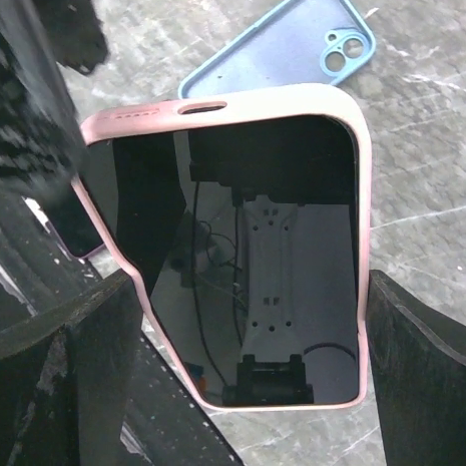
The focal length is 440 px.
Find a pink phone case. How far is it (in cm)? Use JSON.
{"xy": [349, 235], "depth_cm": 11.4}
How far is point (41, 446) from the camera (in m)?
0.081
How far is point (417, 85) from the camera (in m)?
0.347
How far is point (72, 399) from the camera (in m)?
0.093
